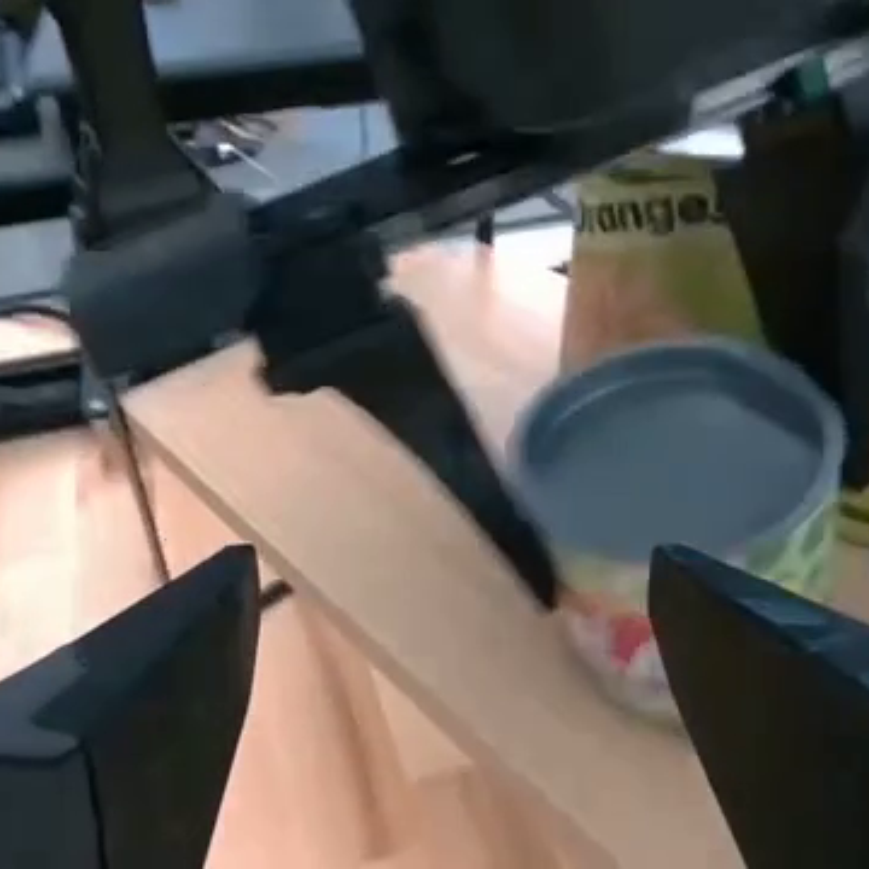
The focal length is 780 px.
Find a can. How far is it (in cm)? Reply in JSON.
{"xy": [674, 447], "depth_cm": 16.9}
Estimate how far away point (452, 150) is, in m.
0.139
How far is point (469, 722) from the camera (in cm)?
18.7
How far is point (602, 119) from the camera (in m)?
0.122
